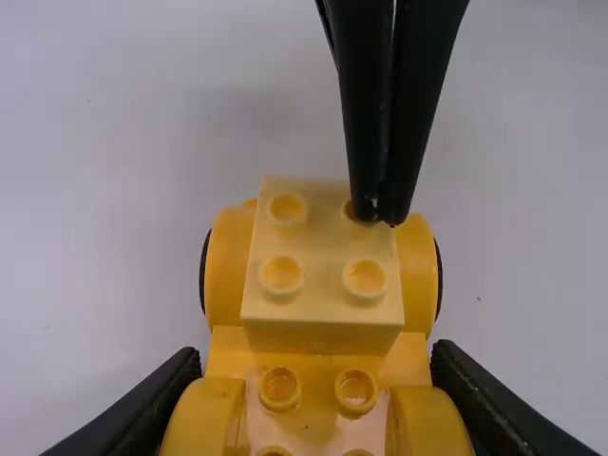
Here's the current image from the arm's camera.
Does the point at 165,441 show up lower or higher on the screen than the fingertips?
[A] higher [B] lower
B
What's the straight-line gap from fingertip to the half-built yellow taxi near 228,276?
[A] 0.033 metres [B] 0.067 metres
A
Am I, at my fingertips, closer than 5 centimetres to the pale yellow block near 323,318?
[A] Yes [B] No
A
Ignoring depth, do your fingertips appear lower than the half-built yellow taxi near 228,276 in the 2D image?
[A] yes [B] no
A
